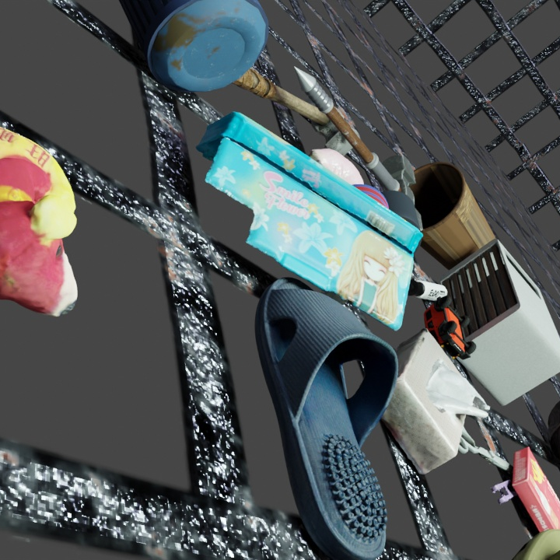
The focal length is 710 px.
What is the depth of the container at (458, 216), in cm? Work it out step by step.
Edge pixels: (419, 167), (466, 257)
Actual size across the line of sight ≈ 16.9 cm
Apparent size = √((466 − 419)² + (257 − 167)²) = 102 px
Depth = focal length × actual size / apparent size = 710 × 16.9 / 102 = 117.6 cm
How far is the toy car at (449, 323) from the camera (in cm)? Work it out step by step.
Edge pixels: (431, 302), (468, 358)
Actual size across the line of sight ≈ 8.6 cm
Apparent size = √((468 − 431)² + (358 − 302)²) = 67 px
Depth = focal length × actual size / apparent size = 710 × 8.6 / 67 = 91.1 cm
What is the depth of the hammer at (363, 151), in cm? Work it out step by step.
Edge pixels: (296, 68), (421, 229)
Actual size across the line of sight ≈ 29.1 cm
Apparent size = √((421 − 296)² + (229 − 68)²) = 204 px
Depth = focal length × actual size / apparent size = 710 × 29.1 / 204 = 101.3 cm
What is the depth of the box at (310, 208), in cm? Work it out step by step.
Edge pixels: (197, 146), (409, 285)
Actual size across the line of sight ≈ 23.9 cm
Apparent size = √((409 − 197)² + (285 − 146)²) = 254 px
Depth = focal length × actual size / apparent size = 710 × 23.9 / 254 = 66.8 cm
